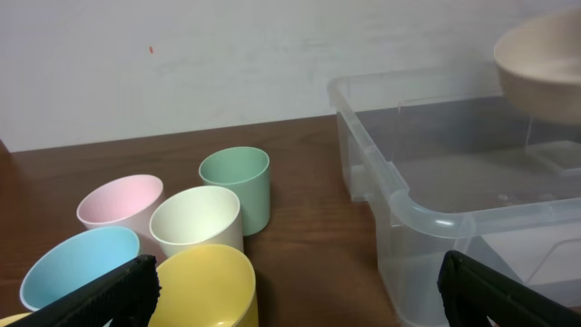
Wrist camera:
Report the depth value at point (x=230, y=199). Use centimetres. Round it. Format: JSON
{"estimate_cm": 27}

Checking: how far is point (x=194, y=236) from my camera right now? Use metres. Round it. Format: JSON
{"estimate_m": 0.29}

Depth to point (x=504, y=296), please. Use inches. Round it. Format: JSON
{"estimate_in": 3}

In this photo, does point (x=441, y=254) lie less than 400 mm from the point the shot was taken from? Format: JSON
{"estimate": true}

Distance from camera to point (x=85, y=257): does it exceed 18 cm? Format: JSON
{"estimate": true}

